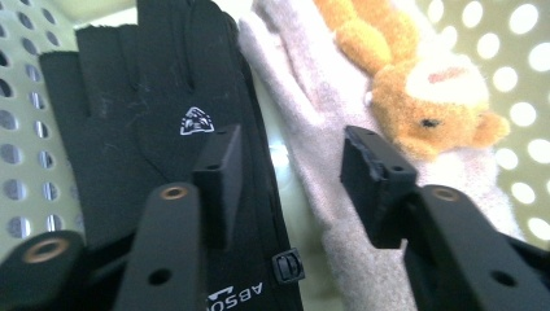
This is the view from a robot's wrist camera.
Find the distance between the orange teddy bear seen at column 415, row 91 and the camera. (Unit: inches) About 3.9 inches.
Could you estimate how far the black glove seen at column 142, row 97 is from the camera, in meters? 0.130 meters from the camera.
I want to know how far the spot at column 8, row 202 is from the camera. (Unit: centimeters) About 10.7 centimeters from the camera.
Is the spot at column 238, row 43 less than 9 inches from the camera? Yep.
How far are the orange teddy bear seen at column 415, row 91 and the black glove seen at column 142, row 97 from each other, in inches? 4.5 inches
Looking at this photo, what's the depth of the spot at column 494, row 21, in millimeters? Somewhere near 106 millimeters.
